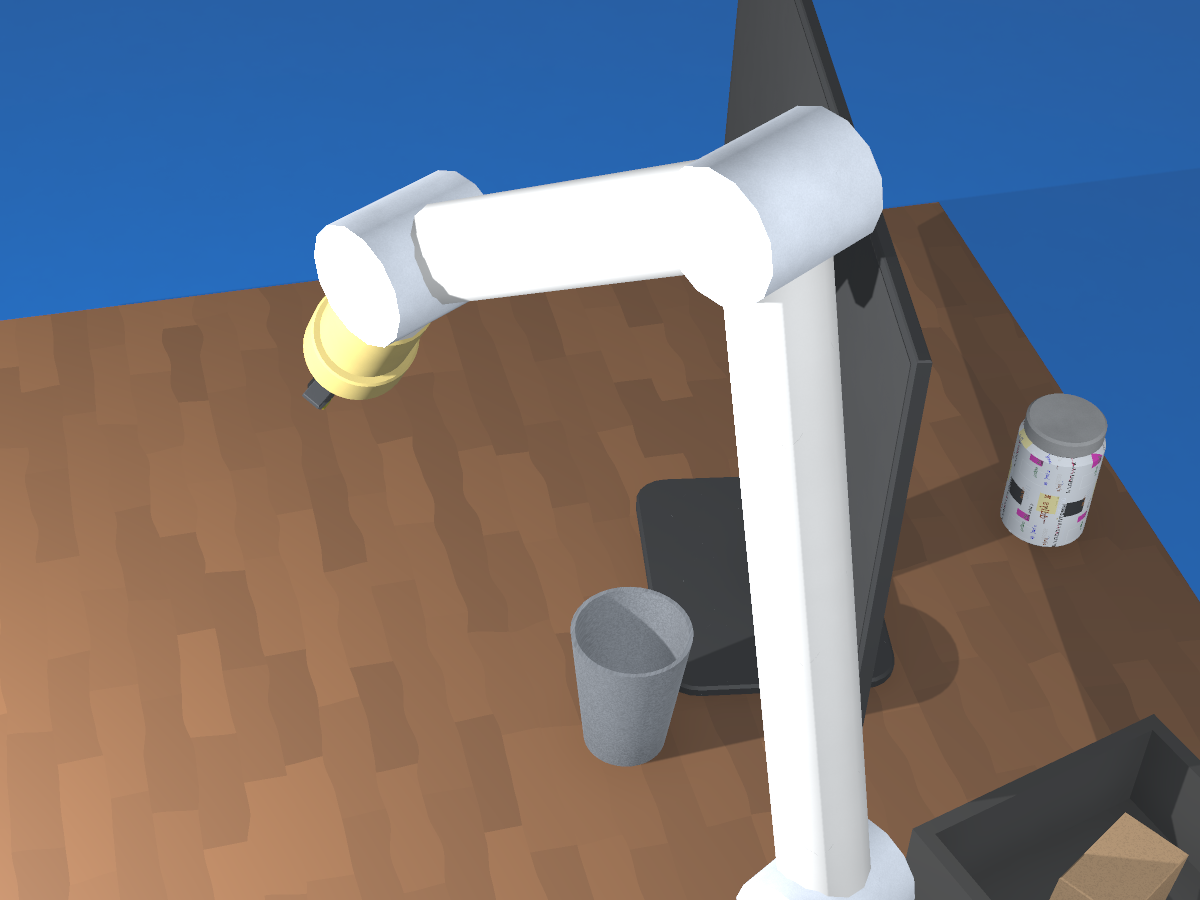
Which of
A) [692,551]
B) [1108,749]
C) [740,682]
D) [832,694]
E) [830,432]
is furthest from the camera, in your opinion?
[692,551]

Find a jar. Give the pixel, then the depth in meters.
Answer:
(1054,470), 1.549 meters

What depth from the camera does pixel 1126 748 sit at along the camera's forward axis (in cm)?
137.3

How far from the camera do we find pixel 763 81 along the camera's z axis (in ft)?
4.777

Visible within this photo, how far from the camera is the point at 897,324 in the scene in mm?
1093

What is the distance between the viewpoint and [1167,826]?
139.6cm

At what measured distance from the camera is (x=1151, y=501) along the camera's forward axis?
2.954 m

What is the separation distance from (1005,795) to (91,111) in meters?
2.646

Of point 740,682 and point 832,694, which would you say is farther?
point 740,682

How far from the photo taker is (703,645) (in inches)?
59.23

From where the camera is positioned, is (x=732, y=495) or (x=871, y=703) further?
(x=732, y=495)

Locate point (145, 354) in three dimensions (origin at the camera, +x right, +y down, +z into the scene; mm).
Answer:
(-380, -80, 1737)

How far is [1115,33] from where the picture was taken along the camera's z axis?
391.5 centimetres

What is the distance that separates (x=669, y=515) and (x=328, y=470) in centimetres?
27.2

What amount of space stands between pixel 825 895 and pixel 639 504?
0.526m

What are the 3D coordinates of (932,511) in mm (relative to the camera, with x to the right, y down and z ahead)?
(261, 48, 1634)

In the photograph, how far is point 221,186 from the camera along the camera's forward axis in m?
3.433

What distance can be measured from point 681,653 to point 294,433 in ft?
1.414
